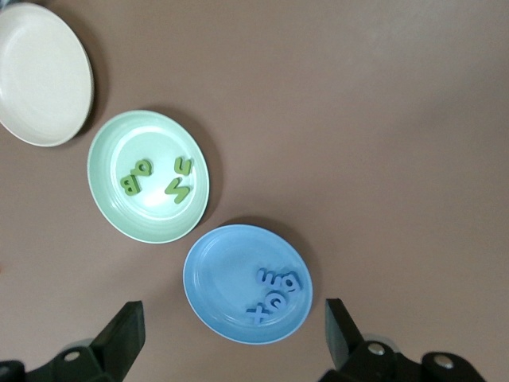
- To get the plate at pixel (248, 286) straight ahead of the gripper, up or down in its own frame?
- down
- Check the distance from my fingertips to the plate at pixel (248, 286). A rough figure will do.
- 33 centimetres
